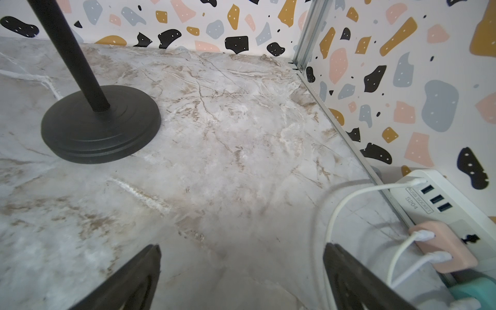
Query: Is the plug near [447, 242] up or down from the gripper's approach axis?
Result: down
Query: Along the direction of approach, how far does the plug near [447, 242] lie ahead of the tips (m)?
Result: approx. 0.052 m
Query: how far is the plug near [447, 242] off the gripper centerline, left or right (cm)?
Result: right 19.2 cm
